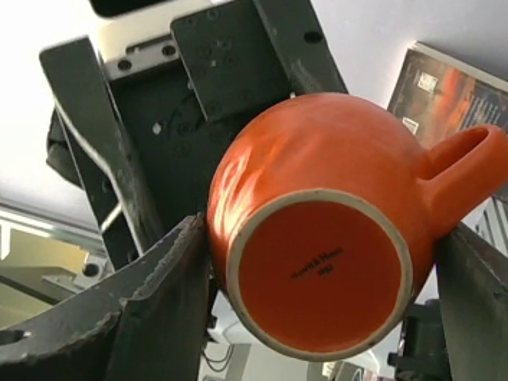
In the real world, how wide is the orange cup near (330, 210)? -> 0.055 m
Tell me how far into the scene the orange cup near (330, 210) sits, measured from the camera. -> 0.113 m
